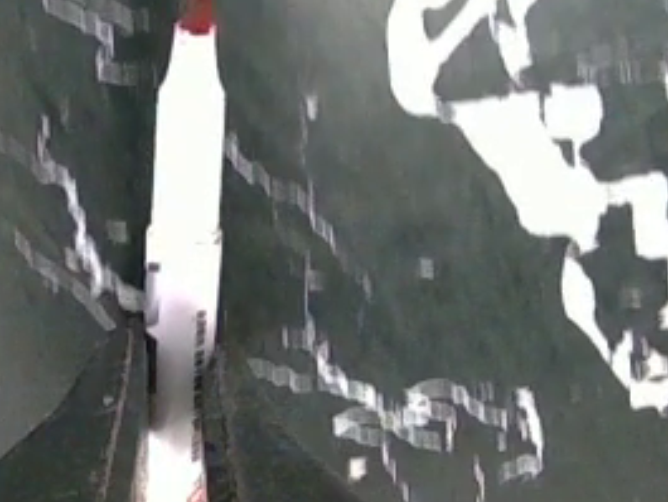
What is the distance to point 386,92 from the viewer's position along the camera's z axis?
13.3 centimetres

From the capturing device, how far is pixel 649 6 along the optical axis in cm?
13.2

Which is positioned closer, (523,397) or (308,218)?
(308,218)

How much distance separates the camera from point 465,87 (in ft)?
0.44

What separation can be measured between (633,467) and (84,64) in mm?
122

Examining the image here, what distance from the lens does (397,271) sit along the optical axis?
15.2 cm

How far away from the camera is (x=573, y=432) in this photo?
179 mm

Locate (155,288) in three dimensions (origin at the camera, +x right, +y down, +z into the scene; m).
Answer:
(-0.024, 0.005, 0.132)

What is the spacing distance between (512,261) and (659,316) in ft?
0.09

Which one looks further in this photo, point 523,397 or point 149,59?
point 523,397

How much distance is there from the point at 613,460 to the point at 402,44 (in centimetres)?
9.3

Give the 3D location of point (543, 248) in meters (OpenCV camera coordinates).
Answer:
(0.031, 0.000, 0.153)

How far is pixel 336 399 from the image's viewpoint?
0.17 metres

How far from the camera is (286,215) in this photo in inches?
5.62

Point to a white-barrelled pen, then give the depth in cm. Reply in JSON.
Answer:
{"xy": [187, 190], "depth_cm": 12.3}

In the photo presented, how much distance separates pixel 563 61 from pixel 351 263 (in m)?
0.04

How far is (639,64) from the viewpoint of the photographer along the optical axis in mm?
137
